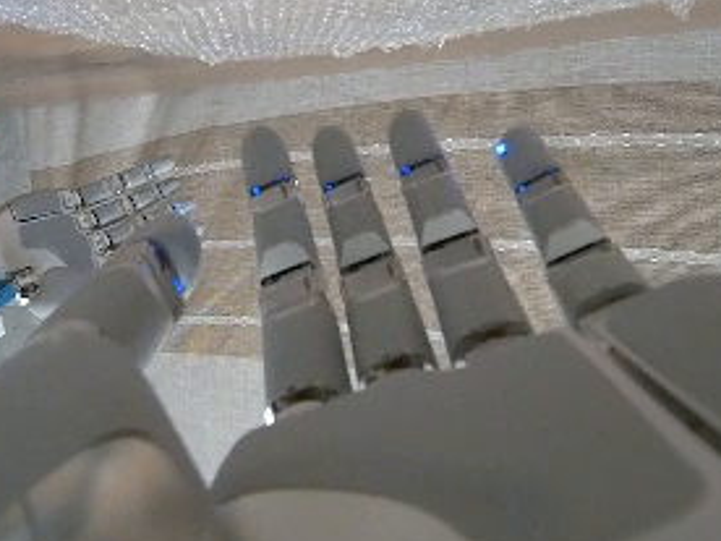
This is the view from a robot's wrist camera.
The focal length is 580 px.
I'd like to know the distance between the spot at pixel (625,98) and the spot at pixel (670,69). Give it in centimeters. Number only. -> 4
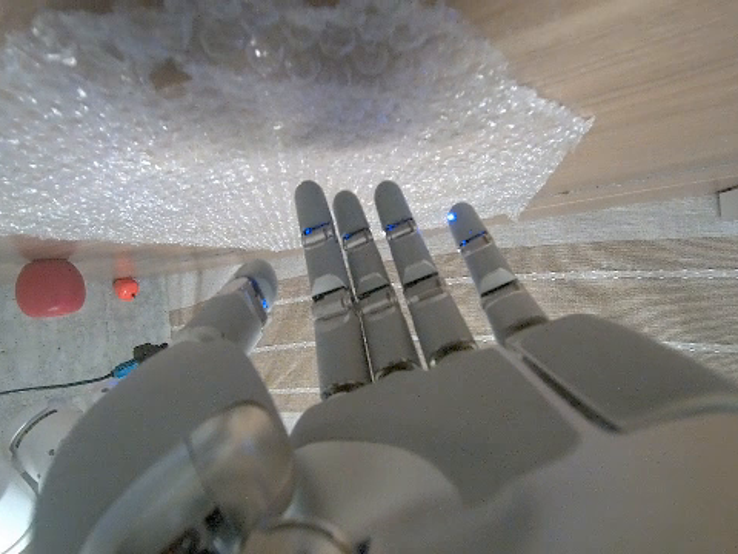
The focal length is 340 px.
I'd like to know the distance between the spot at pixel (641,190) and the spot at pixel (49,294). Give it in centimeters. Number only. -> 78
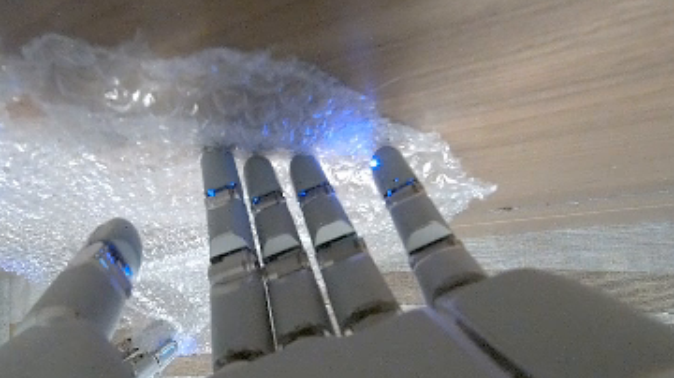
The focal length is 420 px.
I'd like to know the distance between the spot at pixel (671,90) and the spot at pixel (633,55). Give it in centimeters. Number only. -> 3
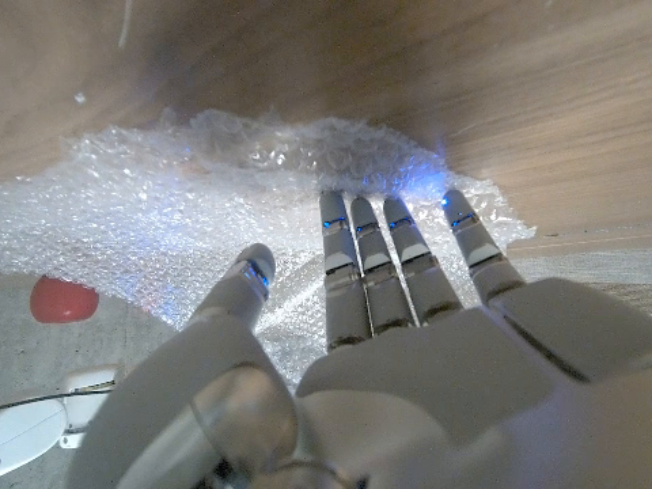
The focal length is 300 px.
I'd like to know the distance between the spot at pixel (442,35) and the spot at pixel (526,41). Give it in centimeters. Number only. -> 2
